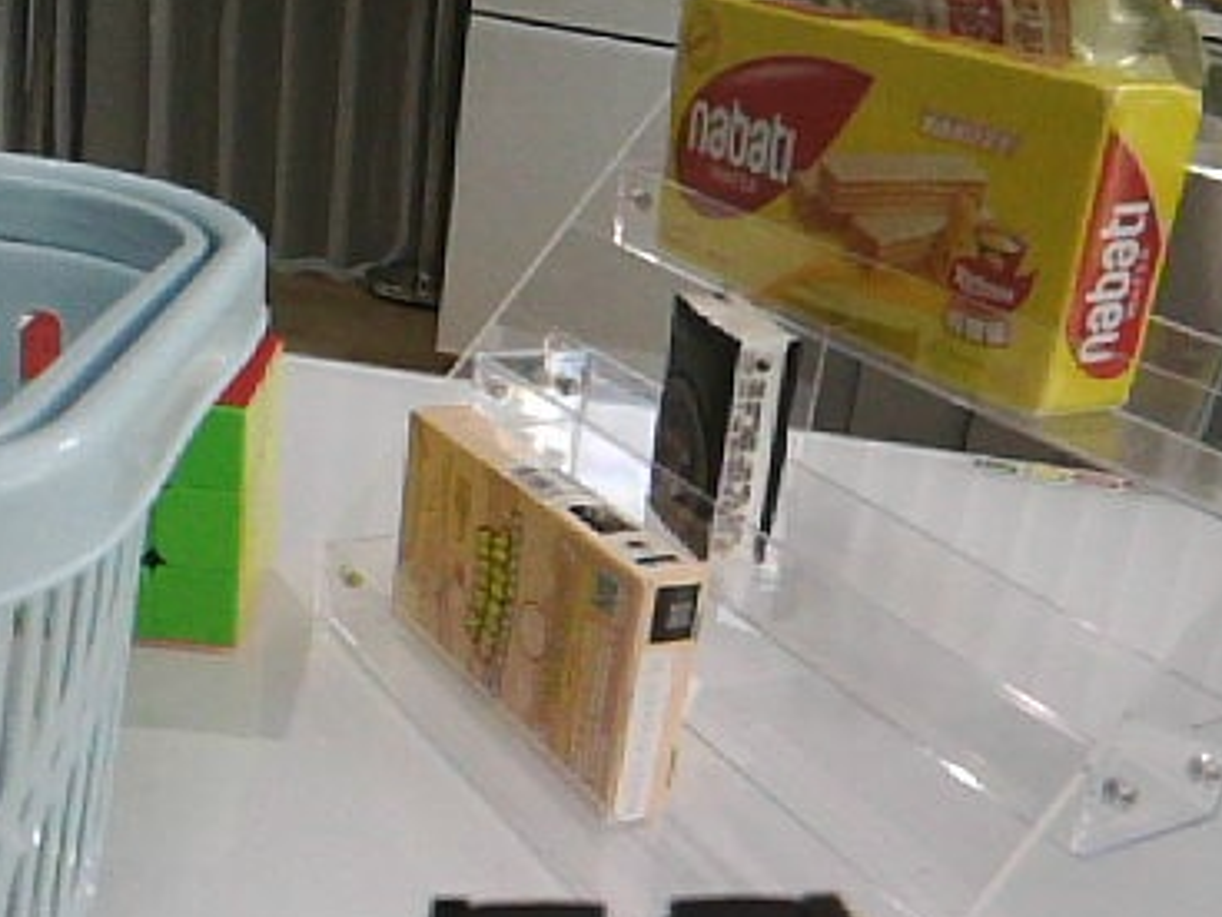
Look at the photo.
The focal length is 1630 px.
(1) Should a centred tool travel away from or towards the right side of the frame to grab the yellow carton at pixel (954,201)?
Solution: Towards
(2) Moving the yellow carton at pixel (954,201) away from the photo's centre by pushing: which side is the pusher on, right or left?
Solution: Left
